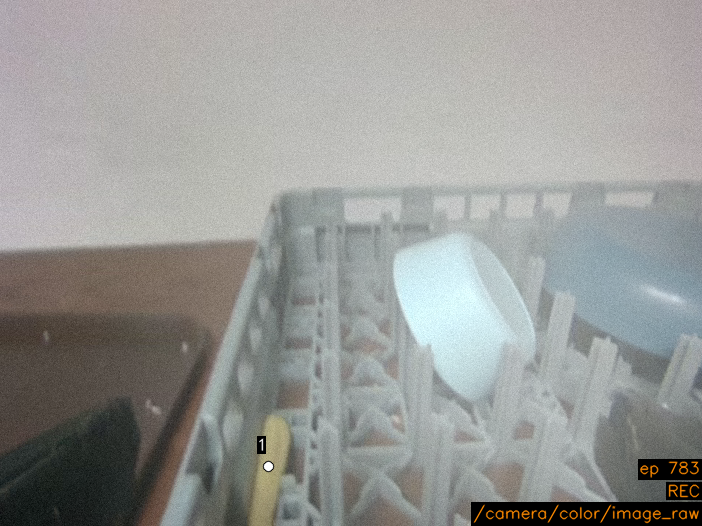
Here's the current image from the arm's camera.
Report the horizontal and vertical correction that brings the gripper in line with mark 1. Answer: 5.5cm to the left / 15.0cm down
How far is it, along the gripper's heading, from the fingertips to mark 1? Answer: 12.6cm
